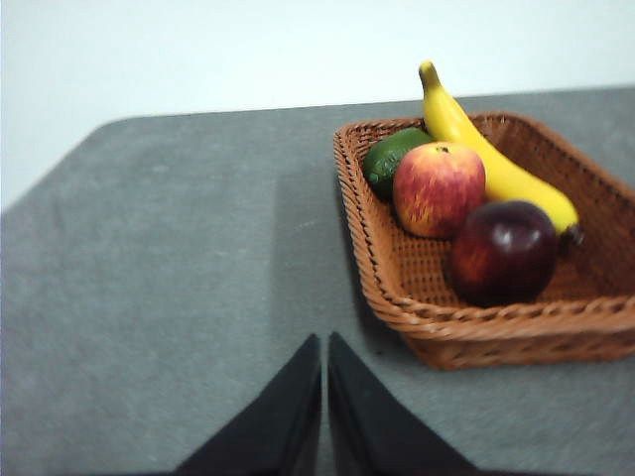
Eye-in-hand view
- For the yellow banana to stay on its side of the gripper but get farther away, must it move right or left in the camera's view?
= right
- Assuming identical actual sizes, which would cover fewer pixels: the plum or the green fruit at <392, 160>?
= the green fruit
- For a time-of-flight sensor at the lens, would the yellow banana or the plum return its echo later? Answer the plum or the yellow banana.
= the yellow banana
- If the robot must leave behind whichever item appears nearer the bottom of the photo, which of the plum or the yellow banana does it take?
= the yellow banana
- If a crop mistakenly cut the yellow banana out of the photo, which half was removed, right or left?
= right
